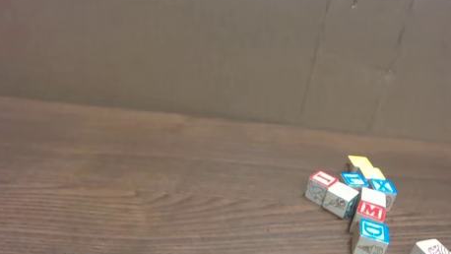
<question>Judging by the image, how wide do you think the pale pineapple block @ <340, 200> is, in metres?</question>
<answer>0.036 m.</answer>
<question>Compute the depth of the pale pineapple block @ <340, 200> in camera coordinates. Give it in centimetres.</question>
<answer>38.7 cm.</answer>
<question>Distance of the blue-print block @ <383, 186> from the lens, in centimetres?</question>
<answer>41.6 cm.</answer>
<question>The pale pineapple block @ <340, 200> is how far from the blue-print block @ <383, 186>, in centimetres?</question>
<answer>7.3 cm.</answer>
